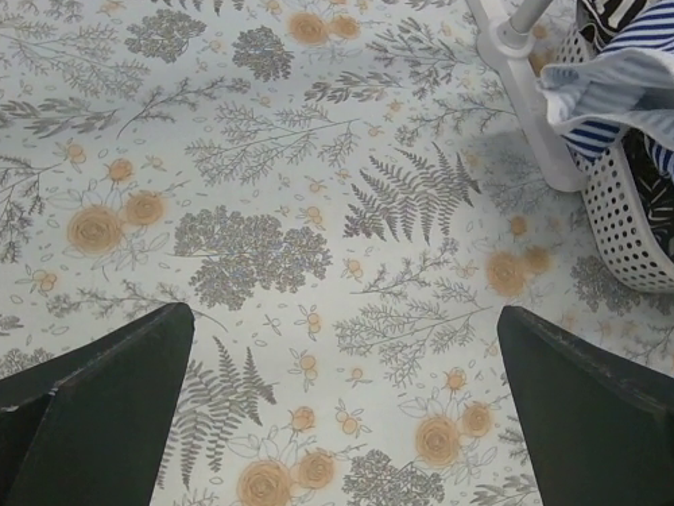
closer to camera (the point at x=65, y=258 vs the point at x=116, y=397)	the point at x=116, y=397
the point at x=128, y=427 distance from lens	110 millimetres
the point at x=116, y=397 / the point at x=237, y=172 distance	378 millimetres
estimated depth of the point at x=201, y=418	397 millimetres
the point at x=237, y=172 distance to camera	467 millimetres
